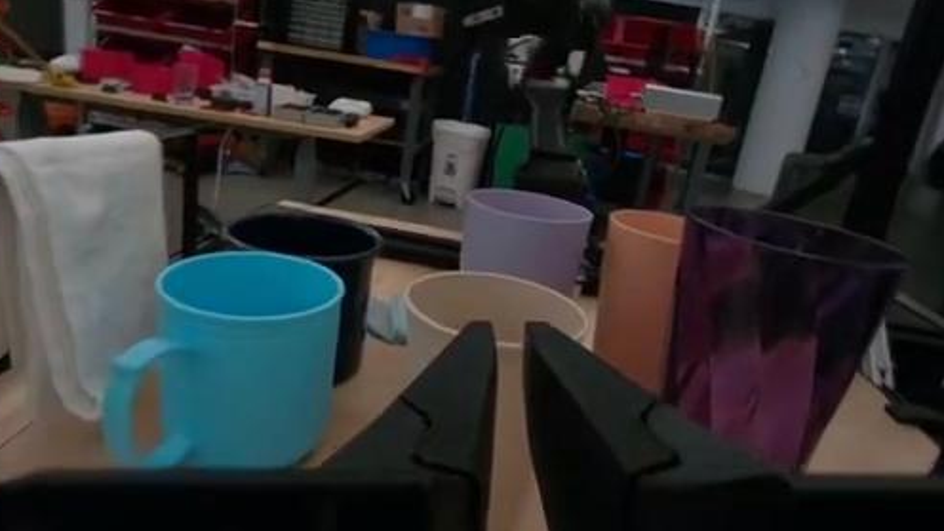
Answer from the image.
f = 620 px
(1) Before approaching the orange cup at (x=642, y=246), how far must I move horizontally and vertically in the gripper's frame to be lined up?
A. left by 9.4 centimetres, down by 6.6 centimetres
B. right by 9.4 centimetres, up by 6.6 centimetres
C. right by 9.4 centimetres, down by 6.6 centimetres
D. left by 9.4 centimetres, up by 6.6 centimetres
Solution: C. right by 9.4 centimetres, down by 6.6 centimetres
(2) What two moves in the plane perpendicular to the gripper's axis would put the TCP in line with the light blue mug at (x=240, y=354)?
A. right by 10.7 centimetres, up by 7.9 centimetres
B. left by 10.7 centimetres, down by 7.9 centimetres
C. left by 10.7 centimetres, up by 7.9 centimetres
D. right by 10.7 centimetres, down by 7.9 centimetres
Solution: B. left by 10.7 centimetres, down by 7.9 centimetres
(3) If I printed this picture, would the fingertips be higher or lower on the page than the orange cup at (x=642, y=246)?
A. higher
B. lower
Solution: B. lower
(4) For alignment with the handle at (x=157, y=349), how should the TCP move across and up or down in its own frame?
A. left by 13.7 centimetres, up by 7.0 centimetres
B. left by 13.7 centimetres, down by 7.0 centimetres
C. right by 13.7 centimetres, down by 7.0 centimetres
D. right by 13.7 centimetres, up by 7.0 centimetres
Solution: B. left by 13.7 centimetres, down by 7.0 centimetres
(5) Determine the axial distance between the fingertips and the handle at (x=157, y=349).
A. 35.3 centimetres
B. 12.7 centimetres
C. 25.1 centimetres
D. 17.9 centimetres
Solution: B. 12.7 centimetres
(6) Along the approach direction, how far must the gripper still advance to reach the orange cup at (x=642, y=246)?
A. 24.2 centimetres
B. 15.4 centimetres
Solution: A. 24.2 centimetres
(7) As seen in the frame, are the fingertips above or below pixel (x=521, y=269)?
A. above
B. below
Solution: B. below
